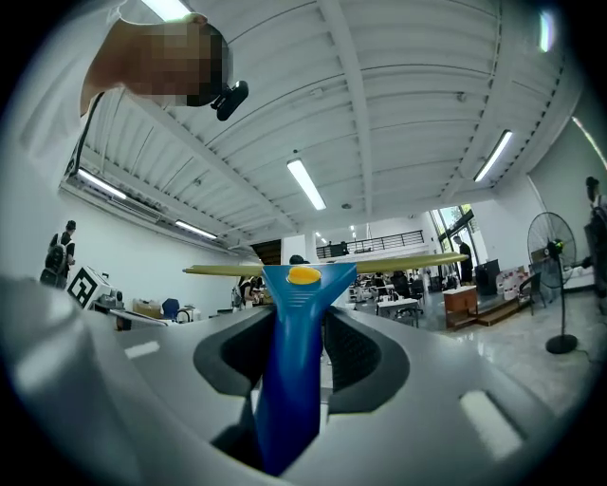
Camera-wise, the spot at pixel (207, 285) or the spot at pixel (259, 181), which is closer?
Answer:
The spot at pixel (259, 181)
Quick sanity check: the spot at pixel (244, 160) more than 10 ft out from the camera? Return a boolean.
Answer:
False
Determine the distance from the spot at pixel (284, 214) to the spot at pixel (248, 134). I need it in feet.
Answer:
Roughly 6.2 ft
Give the depth of the spot at pixel (421, 206) relative to the camera. I need it in feet.
Answer:
Roughly 9.0 ft
